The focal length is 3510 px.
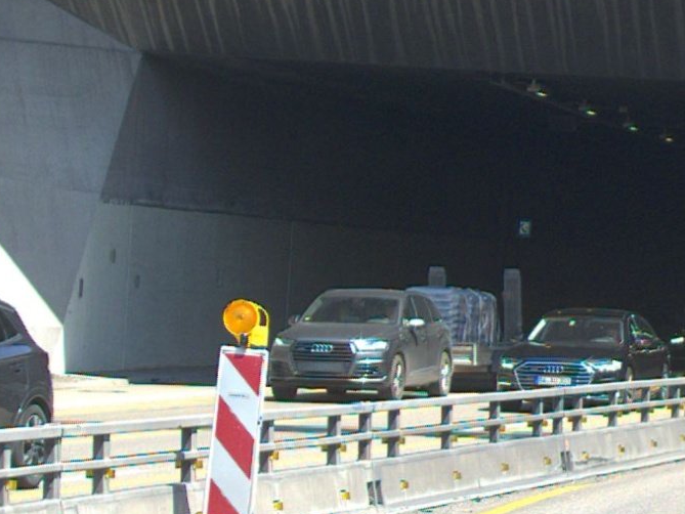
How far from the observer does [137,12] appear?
63.0m

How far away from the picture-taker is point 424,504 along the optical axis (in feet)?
83.6

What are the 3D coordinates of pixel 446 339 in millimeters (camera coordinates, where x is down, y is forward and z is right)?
(1260, 54324, 1623)

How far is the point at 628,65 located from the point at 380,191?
1724 cm

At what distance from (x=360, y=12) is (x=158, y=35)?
12.8 ft

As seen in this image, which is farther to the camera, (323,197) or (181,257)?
(323,197)

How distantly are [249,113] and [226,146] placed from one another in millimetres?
1465

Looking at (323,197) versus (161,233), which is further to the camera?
(323,197)

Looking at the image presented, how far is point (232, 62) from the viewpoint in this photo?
6705cm

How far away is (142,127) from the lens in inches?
2457

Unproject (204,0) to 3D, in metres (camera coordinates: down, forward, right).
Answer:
(-4.51, 62.36, -2.45)

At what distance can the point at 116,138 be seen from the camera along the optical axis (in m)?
62.0

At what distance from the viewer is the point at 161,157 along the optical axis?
63.0 meters

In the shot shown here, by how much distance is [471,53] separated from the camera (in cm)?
6216

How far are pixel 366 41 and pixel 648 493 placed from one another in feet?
115

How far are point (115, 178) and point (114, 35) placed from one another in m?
2.80

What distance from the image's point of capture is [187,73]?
6425 centimetres

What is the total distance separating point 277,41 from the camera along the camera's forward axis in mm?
62857

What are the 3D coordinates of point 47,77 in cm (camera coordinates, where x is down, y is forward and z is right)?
(-310, 6153, -514)

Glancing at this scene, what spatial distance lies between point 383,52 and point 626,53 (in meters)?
4.41
